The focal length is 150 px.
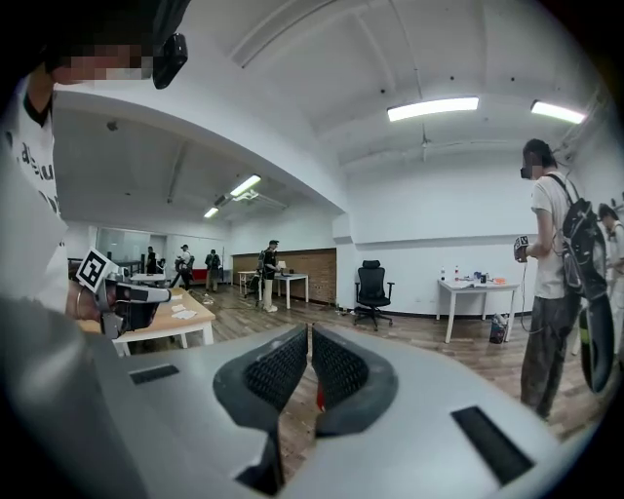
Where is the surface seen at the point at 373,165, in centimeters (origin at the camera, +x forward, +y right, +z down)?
(276.8, 136.5, -192.0)

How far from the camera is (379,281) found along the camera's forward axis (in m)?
2.654

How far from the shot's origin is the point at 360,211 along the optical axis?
9.831 ft

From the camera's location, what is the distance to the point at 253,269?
5357mm

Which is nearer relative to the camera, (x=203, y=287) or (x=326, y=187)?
(x=326, y=187)

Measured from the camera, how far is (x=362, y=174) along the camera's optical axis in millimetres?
2972

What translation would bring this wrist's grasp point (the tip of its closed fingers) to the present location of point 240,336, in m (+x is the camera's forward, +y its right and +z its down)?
(1.731, -1.002, 1.137)

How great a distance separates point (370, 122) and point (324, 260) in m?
3.016

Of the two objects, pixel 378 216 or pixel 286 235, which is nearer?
pixel 378 216

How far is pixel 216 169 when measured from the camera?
303.5cm

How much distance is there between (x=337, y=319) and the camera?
2640mm

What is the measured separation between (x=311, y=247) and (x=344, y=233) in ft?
3.465

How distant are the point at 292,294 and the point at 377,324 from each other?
2.520 m

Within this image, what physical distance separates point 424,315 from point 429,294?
0.404m

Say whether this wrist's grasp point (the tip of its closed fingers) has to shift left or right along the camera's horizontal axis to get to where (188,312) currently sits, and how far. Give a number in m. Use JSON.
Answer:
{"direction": "left", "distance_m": 0.714}

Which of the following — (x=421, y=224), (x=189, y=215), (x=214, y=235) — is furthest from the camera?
(x=214, y=235)

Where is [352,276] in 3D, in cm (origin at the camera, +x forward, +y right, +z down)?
(300.8, 87.4, 47.3)

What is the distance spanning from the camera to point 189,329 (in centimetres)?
61.2

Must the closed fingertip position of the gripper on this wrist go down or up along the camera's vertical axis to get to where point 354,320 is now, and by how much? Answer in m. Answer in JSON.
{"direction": "down", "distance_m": 1.189}

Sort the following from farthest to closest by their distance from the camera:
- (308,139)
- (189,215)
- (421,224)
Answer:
1. (189,215)
2. (421,224)
3. (308,139)

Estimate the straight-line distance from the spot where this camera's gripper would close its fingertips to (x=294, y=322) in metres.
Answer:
2.685

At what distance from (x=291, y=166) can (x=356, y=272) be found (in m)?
2.343

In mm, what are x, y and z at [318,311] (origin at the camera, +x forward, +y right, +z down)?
(3105, 166, 1263)

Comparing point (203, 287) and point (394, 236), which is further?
point (203, 287)

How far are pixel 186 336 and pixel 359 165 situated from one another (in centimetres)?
437.3

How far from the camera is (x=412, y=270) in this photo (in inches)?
97.14

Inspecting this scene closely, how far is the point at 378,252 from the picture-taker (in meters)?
2.873
